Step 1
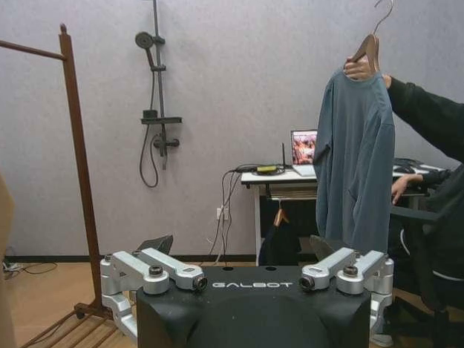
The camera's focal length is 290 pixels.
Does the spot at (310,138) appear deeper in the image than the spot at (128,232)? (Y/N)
N.
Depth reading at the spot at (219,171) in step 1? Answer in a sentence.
The z-distance from the camera to the spot at (219,171) in step 1 is 2.14 metres.
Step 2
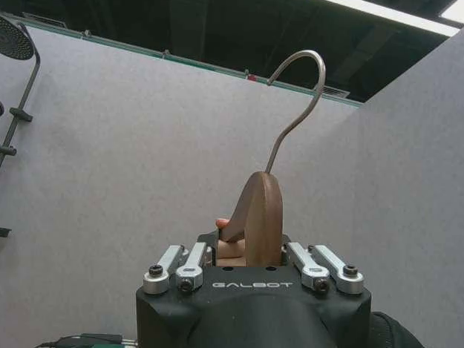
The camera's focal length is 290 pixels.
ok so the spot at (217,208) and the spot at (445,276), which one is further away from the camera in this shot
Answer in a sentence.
Of the two, the spot at (217,208) and the spot at (445,276), the farther is the spot at (217,208).
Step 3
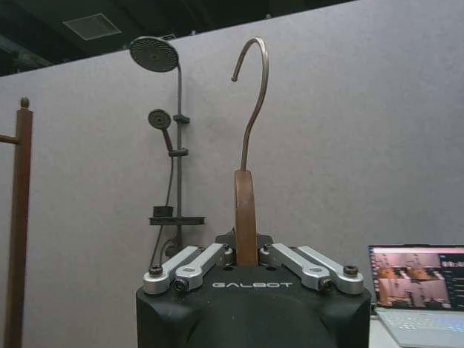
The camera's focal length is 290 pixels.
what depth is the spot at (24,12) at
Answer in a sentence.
The distance from the camera to the spot at (24,12) is 3.63 metres.
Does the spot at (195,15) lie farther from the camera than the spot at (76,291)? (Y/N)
Y.
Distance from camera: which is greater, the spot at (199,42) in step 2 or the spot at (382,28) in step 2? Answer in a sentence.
In terms of distance to the camera, between the spot at (199,42) in step 2 and the spot at (382,28) in step 2 the larger belongs to the spot at (199,42) in step 2.
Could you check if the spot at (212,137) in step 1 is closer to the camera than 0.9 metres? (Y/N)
N.
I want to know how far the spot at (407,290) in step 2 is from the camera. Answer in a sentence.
The range from the camera to the spot at (407,290) in step 2 is 1.16 metres.
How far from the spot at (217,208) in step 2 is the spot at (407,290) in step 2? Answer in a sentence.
distance from the spot at (407,290) in step 2 to the spot at (217,208) in step 2 is roughly 0.90 metres
